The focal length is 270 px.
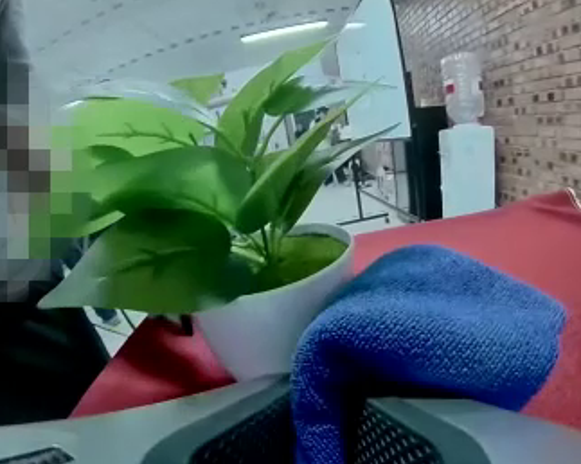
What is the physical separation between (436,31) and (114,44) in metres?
5.420

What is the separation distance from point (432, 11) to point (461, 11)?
58.4 centimetres

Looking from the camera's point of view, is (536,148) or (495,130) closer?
(536,148)

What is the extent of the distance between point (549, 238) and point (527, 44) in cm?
193.3

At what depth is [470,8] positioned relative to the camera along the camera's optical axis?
1.606m

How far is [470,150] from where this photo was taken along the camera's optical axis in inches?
69.19

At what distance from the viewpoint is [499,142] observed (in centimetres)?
176.9

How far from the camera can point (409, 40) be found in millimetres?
2907

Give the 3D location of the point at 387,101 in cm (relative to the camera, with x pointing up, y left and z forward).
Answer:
(92.4, -66.6, 172.5)

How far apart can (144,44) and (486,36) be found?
579.9 cm

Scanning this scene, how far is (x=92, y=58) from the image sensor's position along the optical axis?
14.337 feet

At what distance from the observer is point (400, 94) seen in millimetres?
1507

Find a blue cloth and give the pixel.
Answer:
(443, 328)

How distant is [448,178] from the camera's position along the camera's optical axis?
6.448 ft

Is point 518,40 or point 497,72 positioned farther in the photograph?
point 497,72

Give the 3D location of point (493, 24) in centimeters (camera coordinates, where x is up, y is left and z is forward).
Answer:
(160.0, -148.5, 142.4)

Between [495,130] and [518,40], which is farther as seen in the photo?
[495,130]

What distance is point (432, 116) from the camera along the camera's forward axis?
7.802ft
